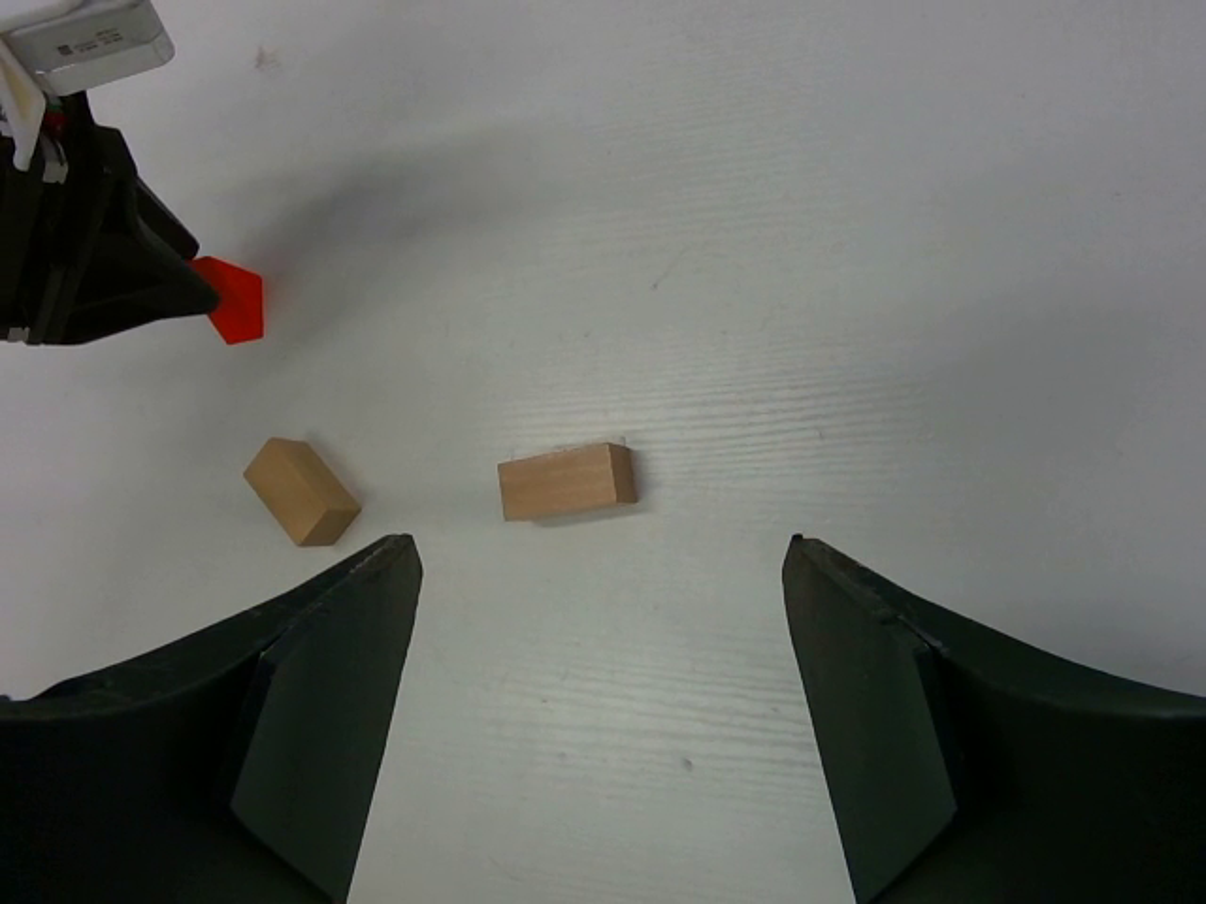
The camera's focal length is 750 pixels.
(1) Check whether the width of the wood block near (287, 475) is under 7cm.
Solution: yes
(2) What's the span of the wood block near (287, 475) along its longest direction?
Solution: roughly 5.5cm
